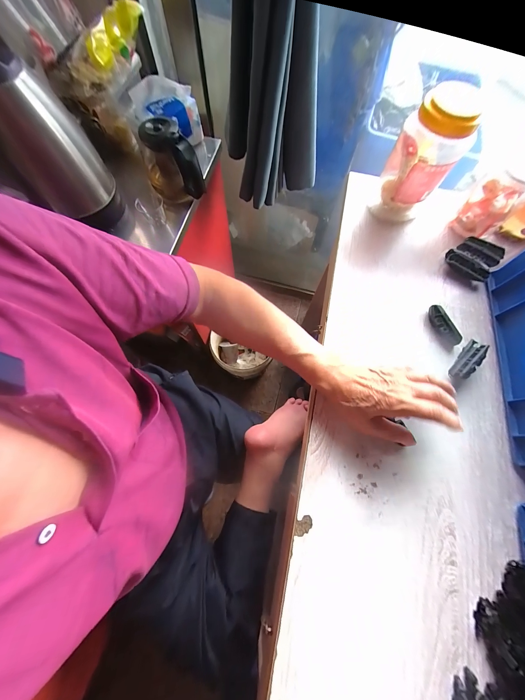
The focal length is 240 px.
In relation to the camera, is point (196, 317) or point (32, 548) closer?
point (32, 548)

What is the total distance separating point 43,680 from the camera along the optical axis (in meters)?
0.175

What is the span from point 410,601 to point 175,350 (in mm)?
1061

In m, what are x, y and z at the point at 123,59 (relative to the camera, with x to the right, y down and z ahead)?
(-0.313, -0.655, 0.541)

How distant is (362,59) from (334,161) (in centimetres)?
25.5

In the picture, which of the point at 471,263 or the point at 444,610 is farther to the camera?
the point at 471,263

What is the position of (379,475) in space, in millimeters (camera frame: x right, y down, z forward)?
(160, 171, 328)

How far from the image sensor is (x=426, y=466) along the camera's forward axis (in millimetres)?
334

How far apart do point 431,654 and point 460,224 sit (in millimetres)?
634

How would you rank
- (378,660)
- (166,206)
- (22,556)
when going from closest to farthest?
(22,556), (378,660), (166,206)

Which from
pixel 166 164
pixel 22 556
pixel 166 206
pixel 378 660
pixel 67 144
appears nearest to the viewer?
pixel 22 556

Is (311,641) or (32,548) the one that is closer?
(32,548)

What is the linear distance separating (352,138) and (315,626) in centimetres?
114.2

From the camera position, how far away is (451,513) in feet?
1.034

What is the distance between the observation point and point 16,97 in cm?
36.3

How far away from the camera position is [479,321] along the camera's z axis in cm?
41.2

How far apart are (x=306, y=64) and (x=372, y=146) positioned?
714 millimetres

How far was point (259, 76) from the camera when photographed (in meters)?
0.341

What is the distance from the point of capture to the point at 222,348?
1089mm

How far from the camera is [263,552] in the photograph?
0.441 metres

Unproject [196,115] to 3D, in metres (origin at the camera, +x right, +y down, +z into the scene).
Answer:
(-0.175, -0.621, 0.636)

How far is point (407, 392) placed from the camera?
0.959 ft

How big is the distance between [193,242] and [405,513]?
2.548 feet
